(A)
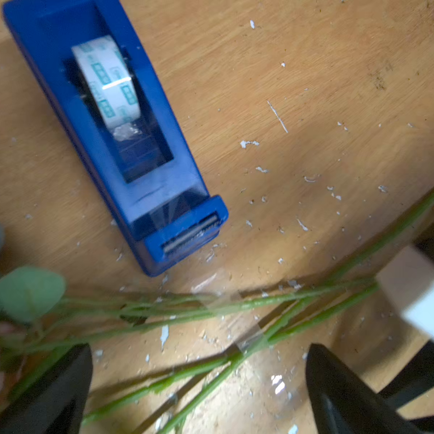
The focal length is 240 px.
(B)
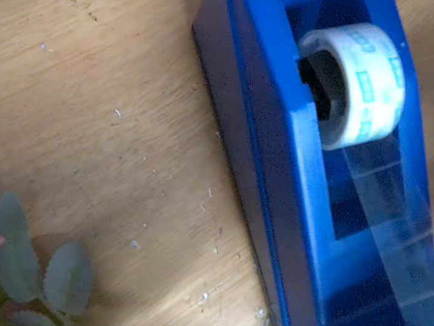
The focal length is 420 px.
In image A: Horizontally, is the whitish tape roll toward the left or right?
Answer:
left
